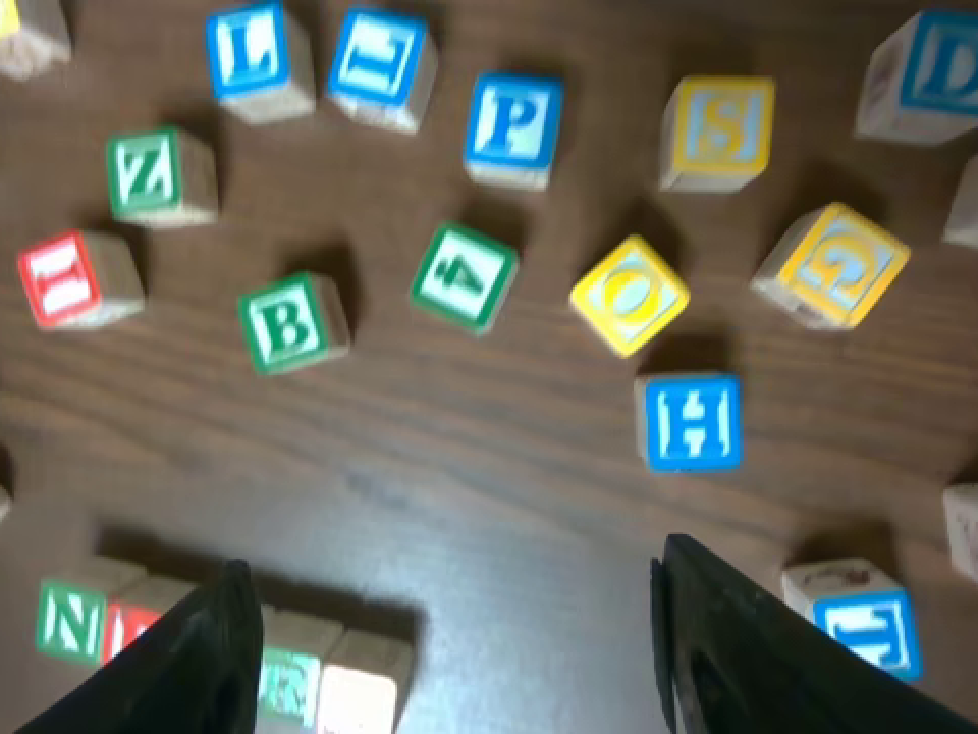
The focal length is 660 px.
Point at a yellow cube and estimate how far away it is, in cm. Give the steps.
Pixel: (838, 257)
Edge pixels: (784, 234), (875, 300)
Size in the image = √((875 - 784)² + (300 - 234)²) = 112 px
Real size ≈ 3.5 cm
Distance = focal length · real size / size in the image = 660 · 3.5 / 112 = 20.6 cm
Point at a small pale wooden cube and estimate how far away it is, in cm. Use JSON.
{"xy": [9, 31], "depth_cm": 25.6}
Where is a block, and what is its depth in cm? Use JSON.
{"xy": [942, 70], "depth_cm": 20.4}
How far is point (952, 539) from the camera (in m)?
0.23
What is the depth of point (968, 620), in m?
0.24
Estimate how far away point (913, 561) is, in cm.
24.1
